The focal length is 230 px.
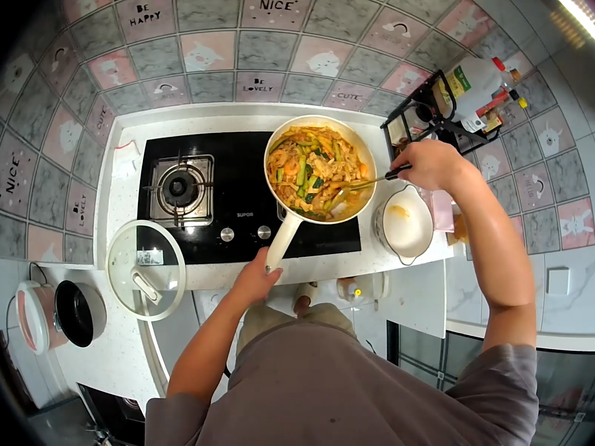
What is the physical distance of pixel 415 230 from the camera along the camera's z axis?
0.744 m

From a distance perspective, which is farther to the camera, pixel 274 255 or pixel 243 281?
pixel 274 255

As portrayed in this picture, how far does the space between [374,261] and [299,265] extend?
26.0cm

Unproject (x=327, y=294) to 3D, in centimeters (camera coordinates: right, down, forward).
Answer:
(20.0, 49.5, 151.8)

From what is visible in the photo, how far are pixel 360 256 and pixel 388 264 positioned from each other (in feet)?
0.388

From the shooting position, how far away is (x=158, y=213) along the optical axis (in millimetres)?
600

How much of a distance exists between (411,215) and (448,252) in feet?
0.986

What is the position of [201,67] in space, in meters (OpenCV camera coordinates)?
(-0.270, -0.417, 0.474)

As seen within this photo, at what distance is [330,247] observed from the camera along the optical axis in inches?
69.16

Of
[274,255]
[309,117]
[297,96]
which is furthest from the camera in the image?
[297,96]

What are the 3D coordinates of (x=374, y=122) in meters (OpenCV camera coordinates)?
(0.299, -0.401, 0.805)

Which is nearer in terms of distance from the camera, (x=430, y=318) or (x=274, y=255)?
(x=274, y=255)

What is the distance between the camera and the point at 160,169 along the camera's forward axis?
621 millimetres

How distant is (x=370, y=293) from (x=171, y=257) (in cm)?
108.0

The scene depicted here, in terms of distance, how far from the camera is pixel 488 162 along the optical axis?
614 mm

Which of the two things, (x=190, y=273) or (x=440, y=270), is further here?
(x=440, y=270)

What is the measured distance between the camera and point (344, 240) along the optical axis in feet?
5.919

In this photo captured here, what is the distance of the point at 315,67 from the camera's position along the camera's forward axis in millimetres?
530

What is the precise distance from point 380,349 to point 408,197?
1.300 meters

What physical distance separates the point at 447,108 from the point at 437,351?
1.808 m

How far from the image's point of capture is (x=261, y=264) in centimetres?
47.8

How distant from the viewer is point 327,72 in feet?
1.820

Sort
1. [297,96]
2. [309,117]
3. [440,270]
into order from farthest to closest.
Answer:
[440,270] > [297,96] > [309,117]
